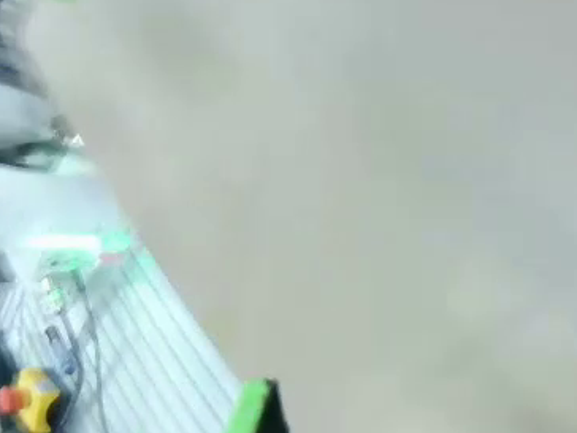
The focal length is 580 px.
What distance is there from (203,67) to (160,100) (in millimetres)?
56

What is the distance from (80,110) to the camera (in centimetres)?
57.3

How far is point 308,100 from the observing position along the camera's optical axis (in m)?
0.384

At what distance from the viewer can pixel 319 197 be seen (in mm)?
373

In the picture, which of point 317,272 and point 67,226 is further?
point 67,226

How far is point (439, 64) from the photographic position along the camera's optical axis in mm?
325

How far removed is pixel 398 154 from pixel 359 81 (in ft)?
0.188

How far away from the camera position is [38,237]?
0.656 m

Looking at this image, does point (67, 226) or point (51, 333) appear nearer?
point (67, 226)

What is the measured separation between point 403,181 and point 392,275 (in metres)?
0.056

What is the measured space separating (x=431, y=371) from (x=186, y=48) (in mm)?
324

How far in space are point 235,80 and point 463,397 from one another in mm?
277

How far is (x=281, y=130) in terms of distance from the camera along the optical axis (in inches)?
15.61

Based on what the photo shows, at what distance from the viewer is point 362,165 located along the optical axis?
35.4 cm

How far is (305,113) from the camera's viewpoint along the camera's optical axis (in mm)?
384

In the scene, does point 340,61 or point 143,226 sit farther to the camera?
point 143,226

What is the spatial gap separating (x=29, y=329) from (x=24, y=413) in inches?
6.43

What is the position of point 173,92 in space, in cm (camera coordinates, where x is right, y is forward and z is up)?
(-9.8, 47.3, 10.3)

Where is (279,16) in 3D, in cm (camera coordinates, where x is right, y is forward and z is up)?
(-0.9, 40.6, 14.5)

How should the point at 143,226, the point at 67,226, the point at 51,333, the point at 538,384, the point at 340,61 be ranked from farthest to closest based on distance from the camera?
the point at 51,333, the point at 67,226, the point at 143,226, the point at 340,61, the point at 538,384

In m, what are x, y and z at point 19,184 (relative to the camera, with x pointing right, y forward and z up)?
(-0.324, 0.645, 0.038)

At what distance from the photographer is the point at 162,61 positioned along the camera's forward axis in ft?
1.598

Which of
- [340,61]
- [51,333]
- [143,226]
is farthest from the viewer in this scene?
[51,333]
